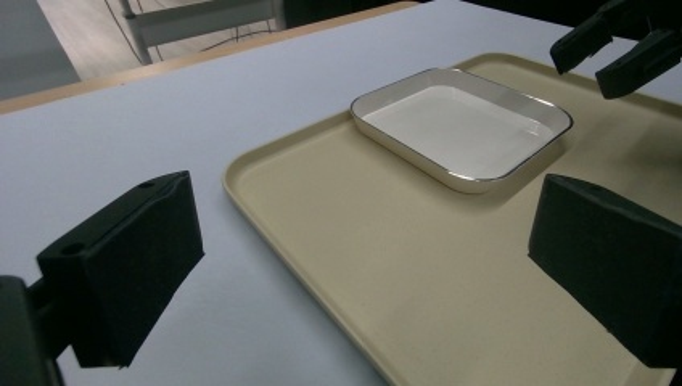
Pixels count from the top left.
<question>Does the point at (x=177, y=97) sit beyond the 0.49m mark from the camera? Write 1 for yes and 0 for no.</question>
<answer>0</answer>
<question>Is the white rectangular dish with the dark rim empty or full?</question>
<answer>The white dish is empty.</answer>
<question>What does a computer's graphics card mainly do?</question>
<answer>It processes and produces the images shown on the screen.</answer>
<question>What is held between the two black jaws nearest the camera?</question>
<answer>Nothing, they are open.</answer>
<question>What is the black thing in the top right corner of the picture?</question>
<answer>It looks like part of another robot gripper, with dark fingers.</answer>
